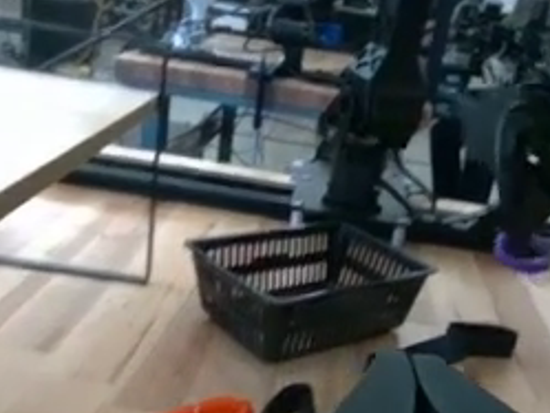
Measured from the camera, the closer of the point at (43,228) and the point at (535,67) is the point at (535,67).
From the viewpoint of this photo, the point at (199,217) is 78.1 centimeters away.
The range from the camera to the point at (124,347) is 50.8 centimeters.
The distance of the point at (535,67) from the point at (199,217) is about 41.5 centimeters.
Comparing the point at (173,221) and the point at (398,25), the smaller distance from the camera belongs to the point at (398,25).
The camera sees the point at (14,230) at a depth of 68.9 centimeters.
